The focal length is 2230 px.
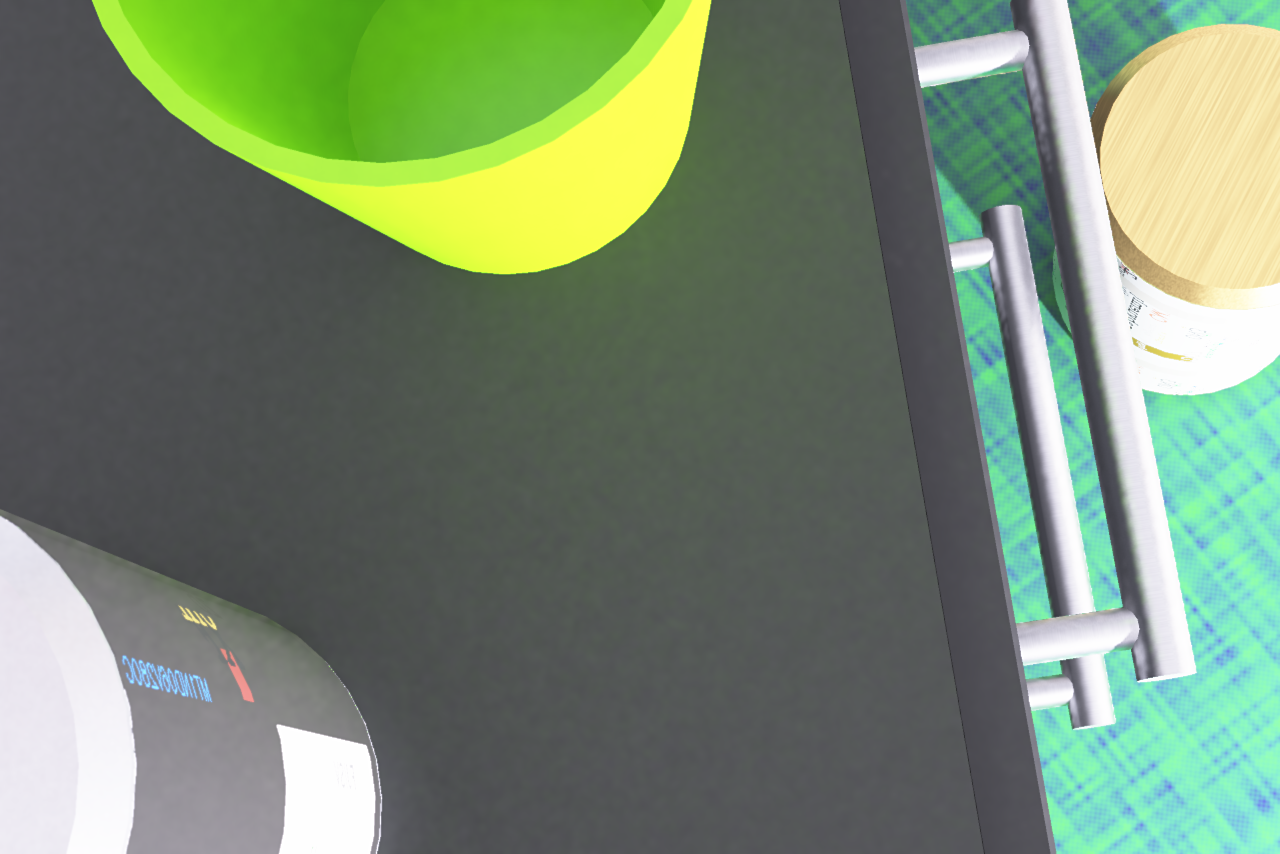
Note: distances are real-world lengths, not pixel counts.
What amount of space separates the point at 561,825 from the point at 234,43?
0.125 metres

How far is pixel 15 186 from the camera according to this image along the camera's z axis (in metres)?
0.365

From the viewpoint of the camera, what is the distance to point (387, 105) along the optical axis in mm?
357

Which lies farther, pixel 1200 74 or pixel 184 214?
pixel 1200 74

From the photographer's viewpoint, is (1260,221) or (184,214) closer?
(184,214)

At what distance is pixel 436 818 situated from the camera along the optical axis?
0.338 meters

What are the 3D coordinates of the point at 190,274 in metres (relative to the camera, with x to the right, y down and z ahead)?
(-0.072, -0.025, 0.359)

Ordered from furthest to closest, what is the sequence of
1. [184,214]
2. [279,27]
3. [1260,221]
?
[1260,221], [184,214], [279,27]

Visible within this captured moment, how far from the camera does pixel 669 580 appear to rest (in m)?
0.341

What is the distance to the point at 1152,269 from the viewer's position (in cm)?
54.7

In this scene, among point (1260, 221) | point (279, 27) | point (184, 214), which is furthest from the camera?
point (1260, 221)

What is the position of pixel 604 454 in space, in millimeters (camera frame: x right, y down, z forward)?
(-6, 4, 346)

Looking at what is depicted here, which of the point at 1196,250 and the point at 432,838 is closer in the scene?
the point at 432,838

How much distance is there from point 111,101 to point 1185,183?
11.32 inches

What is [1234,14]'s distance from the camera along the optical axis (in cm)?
67.0

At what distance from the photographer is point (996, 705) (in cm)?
35.1

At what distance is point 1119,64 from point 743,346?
0.362 metres

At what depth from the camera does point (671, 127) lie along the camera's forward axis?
31.7 centimetres

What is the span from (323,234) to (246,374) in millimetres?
26

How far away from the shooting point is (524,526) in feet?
1.132

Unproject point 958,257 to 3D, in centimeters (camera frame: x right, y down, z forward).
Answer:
(8.3, -4.4, 57.7)

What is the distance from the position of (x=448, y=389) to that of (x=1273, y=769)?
36.0 cm

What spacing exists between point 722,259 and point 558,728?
0.077 metres
